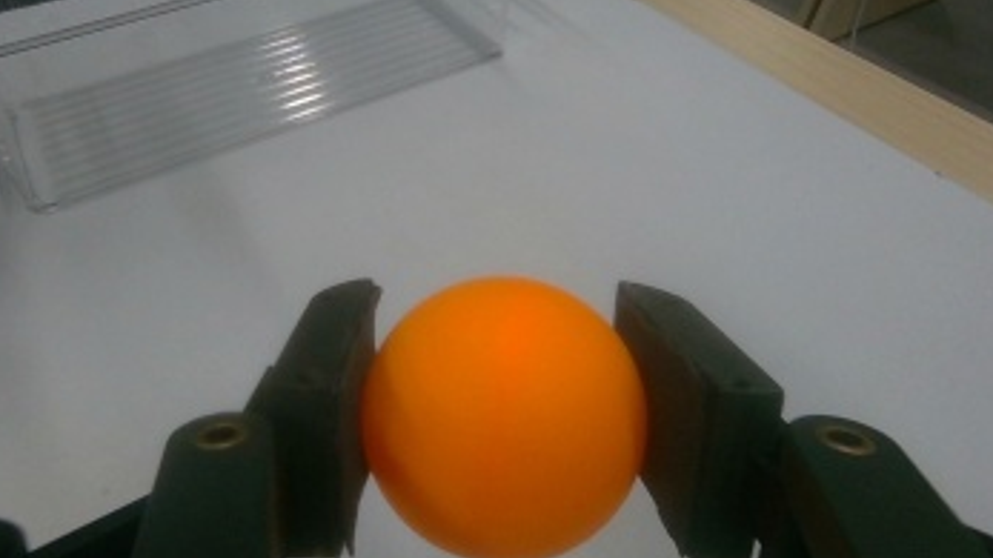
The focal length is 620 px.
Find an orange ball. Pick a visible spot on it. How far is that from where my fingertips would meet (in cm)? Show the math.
Where the fingertips would meet: at (485, 322), depth: about 11.2 cm
Orange ball: at (502, 393), depth: about 7.3 cm
Ahead = object depth - fingertip depth = 7.3 - 11.2 = -3.9 cm
Right of the fingertips: about -0.1 cm
Down from the fingertips: about 0.6 cm
Distance = sqrt(ahead^2 + right^2 + down^2) = sqrt((-3.9)^2 + (-0.1)^2 + 0.6^2) = 3.9 cm
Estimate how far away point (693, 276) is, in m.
0.25
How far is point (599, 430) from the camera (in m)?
0.07
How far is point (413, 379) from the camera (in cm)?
7.9
